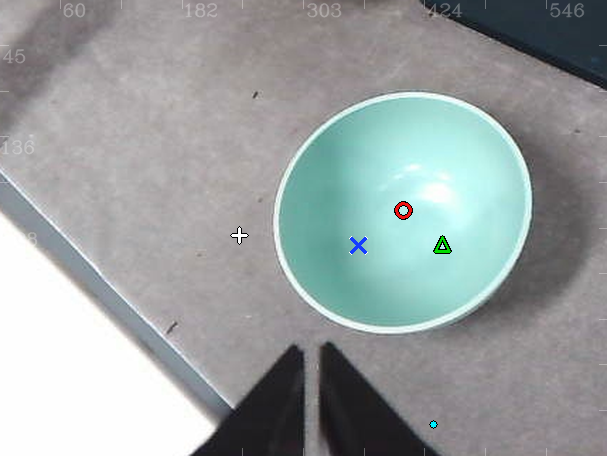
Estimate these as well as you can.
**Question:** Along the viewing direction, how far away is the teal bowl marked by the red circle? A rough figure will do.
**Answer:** 35 centimetres.

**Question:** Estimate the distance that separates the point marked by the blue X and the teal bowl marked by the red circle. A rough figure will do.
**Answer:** About 3 centimetres, straight-line.

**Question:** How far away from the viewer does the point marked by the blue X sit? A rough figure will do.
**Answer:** 35 centimetres.

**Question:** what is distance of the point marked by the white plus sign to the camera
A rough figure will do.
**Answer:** That's 38 centimetres.

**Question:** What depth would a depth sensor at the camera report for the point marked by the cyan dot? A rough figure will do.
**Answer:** The camera is 31 centimetres from the point marked by the cyan dot.

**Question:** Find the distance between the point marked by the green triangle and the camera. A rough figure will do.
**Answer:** Approximately 34 centimetres.

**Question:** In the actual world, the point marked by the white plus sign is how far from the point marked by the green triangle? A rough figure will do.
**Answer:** They're about 12 centimetres apart.

